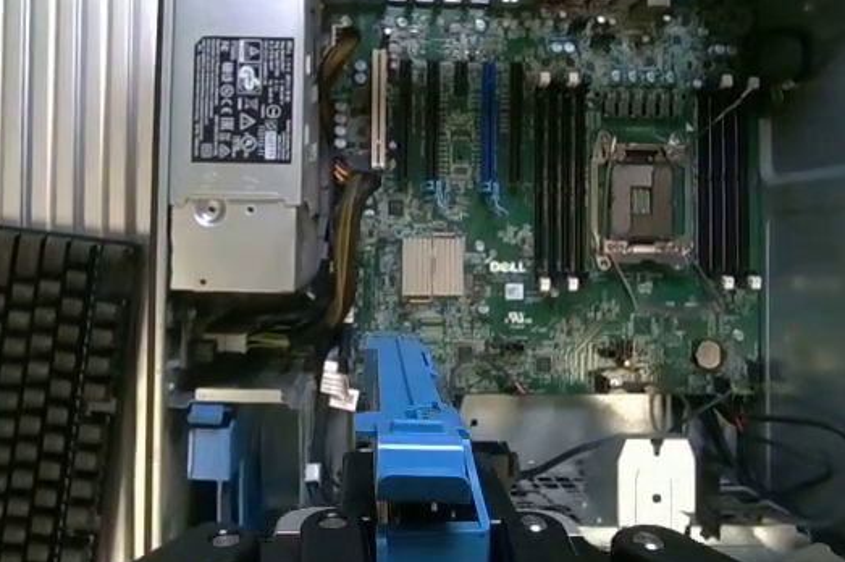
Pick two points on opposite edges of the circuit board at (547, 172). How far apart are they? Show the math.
Real size ~ 29.1 cm
Opposite edges: (538, 4), (559, 391)
Size in the image = sqrt((559 - 538)**2 + (391 - 4)**2) = 388 px
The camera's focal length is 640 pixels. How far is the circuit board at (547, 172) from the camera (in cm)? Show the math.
Distance = focal length * real size / size in the image = 640 * 29.1 / 388 = 48.0 cm
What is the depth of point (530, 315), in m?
0.471
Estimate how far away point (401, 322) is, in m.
0.469
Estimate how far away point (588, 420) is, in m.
0.480
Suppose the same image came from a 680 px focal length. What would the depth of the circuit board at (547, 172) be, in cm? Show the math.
Distance = focal length * real size / size in the image = 680 * 29.1 / 388 = 51.0 cm
